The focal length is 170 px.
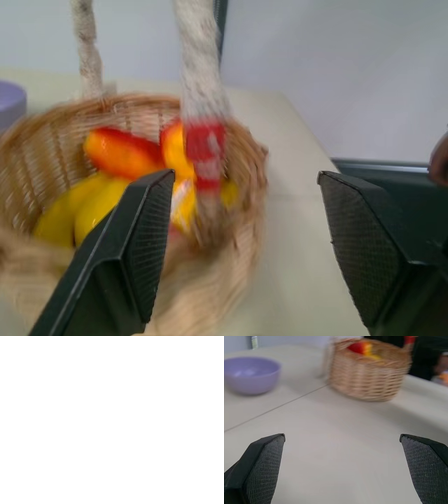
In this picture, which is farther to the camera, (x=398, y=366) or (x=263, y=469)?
(x=398, y=366)

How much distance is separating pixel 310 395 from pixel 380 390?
0.161m

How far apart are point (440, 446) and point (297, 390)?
378 millimetres

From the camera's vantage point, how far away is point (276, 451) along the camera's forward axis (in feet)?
0.285

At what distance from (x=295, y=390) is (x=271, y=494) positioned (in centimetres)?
36.3

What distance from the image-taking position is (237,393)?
0.361m

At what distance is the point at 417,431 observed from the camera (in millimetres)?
343

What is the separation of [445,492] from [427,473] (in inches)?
0.51

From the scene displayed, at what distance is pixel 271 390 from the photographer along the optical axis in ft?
1.293

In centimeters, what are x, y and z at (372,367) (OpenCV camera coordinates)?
(7.7, -11.0, 37.5)

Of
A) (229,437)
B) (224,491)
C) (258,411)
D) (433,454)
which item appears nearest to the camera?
(224,491)

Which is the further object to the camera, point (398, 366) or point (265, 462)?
point (398, 366)

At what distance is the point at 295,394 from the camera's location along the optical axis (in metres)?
0.398

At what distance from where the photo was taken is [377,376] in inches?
15.17

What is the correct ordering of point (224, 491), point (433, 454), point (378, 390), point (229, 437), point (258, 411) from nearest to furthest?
point (224, 491) < point (433, 454) < point (229, 437) < point (258, 411) < point (378, 390)

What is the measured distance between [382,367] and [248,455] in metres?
0.360

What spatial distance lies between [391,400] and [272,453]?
41.2 centimetres

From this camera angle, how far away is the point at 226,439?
0.249 metres

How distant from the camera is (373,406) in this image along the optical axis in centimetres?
40.6

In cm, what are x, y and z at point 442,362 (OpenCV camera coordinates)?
(54.4, -29.6, 92.4)

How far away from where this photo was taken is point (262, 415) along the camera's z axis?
1.023ft

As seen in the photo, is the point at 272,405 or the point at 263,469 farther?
the point at 272,405

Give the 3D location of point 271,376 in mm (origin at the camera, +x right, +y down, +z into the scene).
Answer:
(-134, -90, 355)
